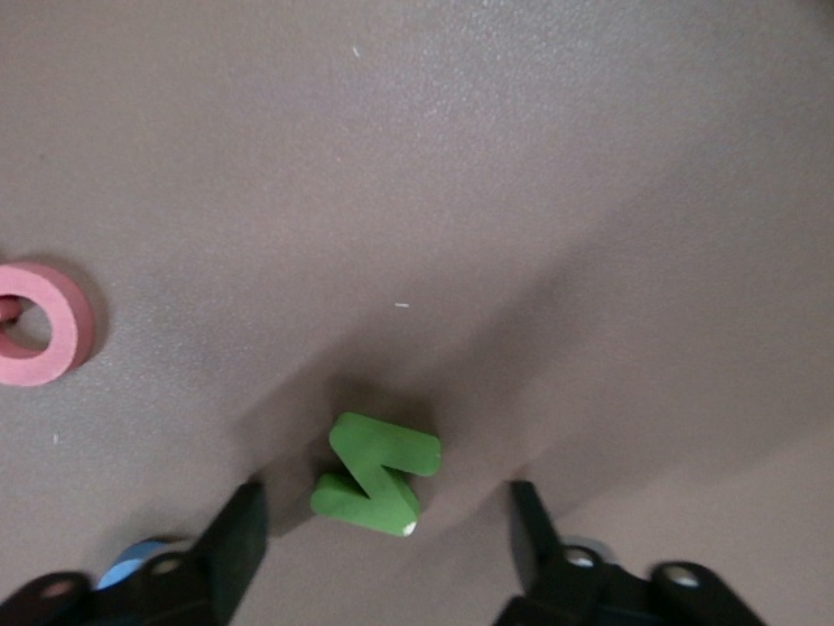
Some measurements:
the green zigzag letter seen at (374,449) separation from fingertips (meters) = 0.036
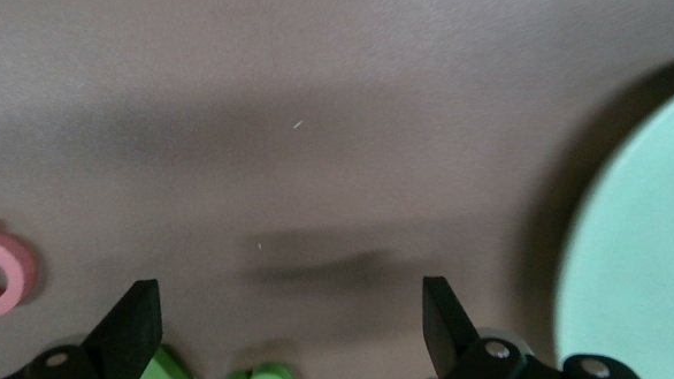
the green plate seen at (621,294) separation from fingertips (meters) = 0.132
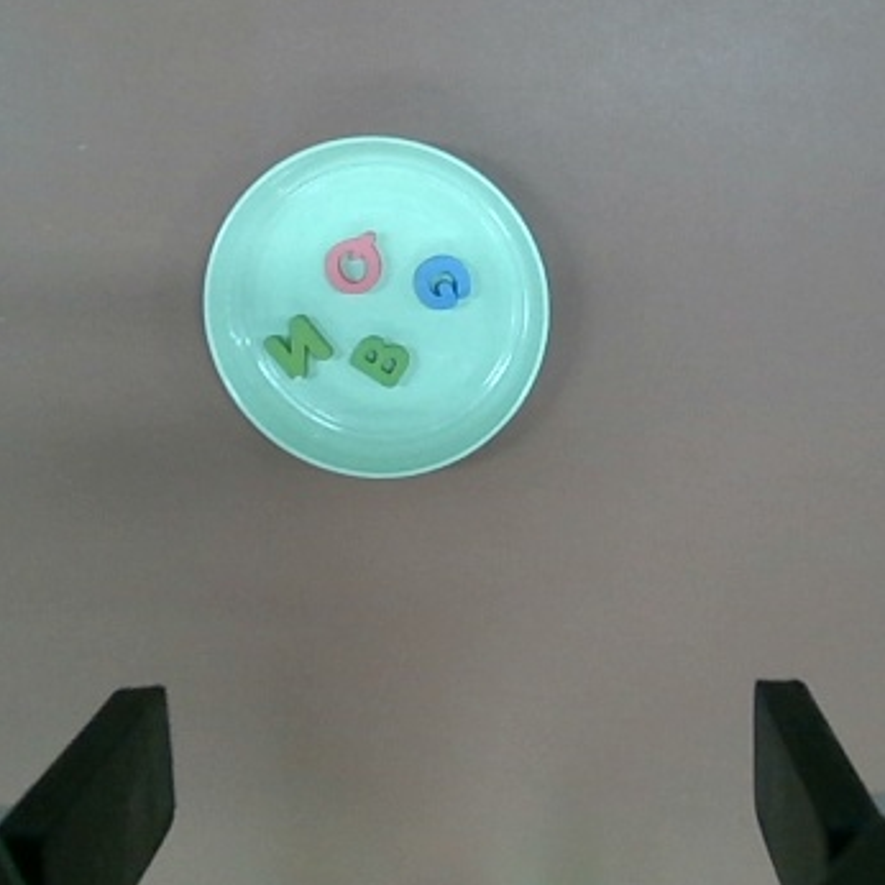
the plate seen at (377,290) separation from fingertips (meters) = 0.439
